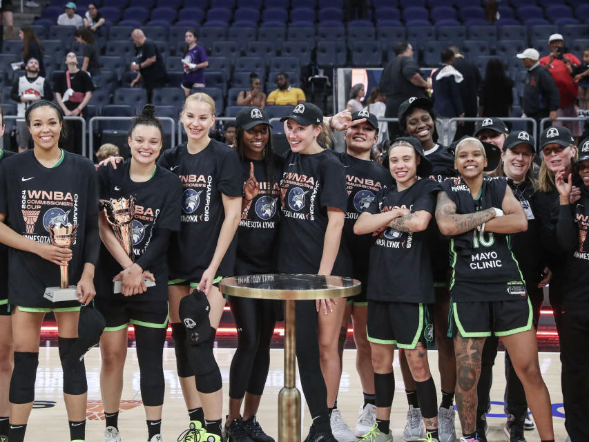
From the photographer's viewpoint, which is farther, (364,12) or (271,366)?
(364,12)

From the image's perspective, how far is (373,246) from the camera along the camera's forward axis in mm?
4321

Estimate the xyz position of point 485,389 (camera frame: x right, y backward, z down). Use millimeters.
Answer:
(1067, -4458, 942)

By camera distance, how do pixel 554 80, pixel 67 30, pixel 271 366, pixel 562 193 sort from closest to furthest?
1. pixel 562 193
2. pixel 271 366
3. pixel 554 80
4. pixel 67 30

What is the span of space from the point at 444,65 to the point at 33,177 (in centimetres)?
664

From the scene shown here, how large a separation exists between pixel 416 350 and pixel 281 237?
0.95 m

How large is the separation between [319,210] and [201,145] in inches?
28.7

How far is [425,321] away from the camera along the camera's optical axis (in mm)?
4192

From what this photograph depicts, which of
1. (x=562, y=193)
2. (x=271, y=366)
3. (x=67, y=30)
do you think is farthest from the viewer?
(x=67, y=30)

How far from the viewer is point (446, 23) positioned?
14394 mm

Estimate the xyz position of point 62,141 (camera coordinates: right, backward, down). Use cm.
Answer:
(-272, -936, -93)

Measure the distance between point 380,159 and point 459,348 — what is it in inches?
136

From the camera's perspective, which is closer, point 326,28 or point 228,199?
point 228,199

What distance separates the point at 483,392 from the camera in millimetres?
4439

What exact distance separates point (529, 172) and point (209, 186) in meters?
1.80

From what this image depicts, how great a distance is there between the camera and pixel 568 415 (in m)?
4.15

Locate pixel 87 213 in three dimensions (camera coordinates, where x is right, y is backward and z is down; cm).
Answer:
(-104, -402, -4)

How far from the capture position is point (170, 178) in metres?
4.14

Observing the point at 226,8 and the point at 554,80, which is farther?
the point at 226,8

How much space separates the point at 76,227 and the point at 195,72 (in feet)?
26.0

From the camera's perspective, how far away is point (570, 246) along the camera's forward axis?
13.3ft

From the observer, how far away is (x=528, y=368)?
13.1 feet

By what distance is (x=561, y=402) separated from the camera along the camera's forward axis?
5.19 meters
